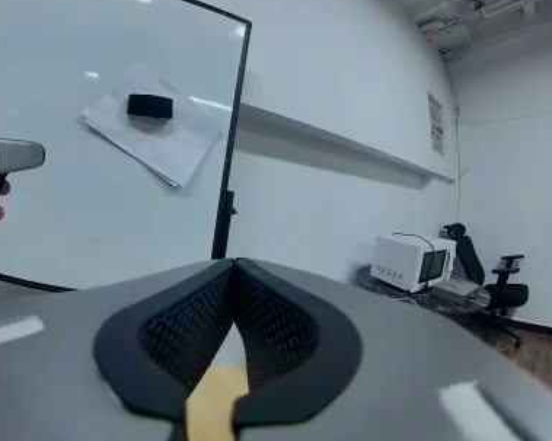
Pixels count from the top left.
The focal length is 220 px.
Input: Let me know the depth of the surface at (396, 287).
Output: about 1225mm
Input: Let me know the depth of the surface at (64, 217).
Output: about 393mm
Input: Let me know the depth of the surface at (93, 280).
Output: about 460mm
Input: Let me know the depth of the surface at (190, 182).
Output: about 548mm
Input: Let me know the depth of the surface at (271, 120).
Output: about 928mm
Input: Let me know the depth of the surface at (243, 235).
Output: about 1022mm
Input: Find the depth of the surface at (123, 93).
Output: about 400mm
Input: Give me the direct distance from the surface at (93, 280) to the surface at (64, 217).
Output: about 175mm
